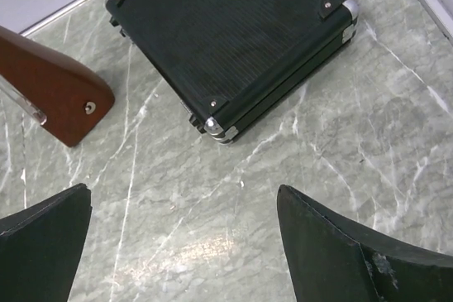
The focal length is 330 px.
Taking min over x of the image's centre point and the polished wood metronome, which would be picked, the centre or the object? the object
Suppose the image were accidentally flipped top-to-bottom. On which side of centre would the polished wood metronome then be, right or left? left
